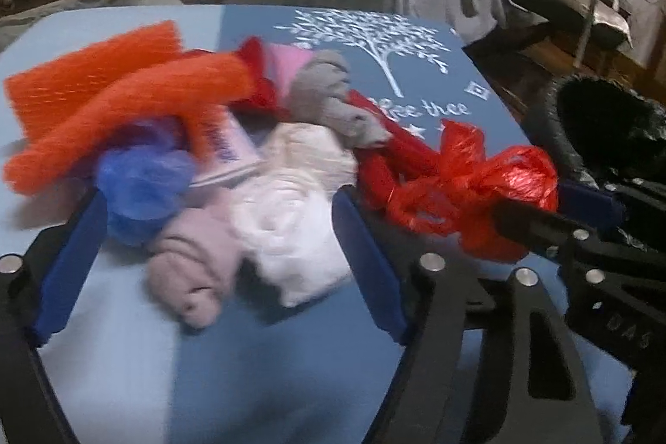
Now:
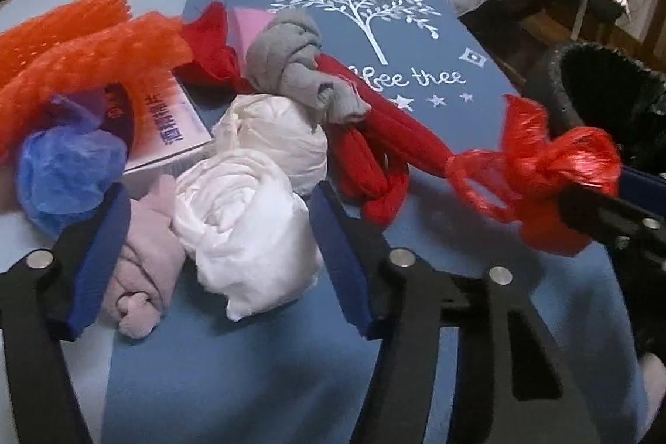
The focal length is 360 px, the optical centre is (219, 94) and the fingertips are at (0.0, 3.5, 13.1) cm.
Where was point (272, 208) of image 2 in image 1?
[320, 216]
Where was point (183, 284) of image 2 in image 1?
[239, 281]
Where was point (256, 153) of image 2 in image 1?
[301, 172]
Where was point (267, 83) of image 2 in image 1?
[307, 114]
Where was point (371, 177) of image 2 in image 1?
[390, 194]
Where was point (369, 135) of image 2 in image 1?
[389, 158]
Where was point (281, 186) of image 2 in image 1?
[324, 199]
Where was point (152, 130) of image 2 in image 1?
[208, 150]
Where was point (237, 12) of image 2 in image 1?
[274, 47]
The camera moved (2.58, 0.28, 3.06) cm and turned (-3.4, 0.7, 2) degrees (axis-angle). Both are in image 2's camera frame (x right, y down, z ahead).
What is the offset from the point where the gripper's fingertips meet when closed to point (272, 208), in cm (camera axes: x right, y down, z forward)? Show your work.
In image 1: (320, 216)
Lens distortion: too large to triangulate
Depth by eye ≈ 12.7 cm
Right of the camera ≈ 2.0 cm
Down from the camera ≈ 4.2 cm
From the fingertips = (right, down, depth) − fingertips = (2.0, 4.2, 12.7) − (0.0, 3.5, 13.1) = (2.0, 0.7, -0.4) cm
If I closed now, would that point be between the fingertips? yes
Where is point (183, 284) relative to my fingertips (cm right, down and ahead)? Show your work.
In image 1: (239, 281)
Lens distortion: too large to triangulate
Depth by eye ≈ 14.1 cm
Right of the camera ≈ -1.6 cm
Down from the camera ≈ 8.3 cm
From the fingertips = (right, down, depth) − fingertips = (-1.6, 8.3, 14.1) − (0.0, 3.5, 13.1) = (-1.6, 4.8, 1.0) cm
If I closed now, would that point be between the fingertips? no
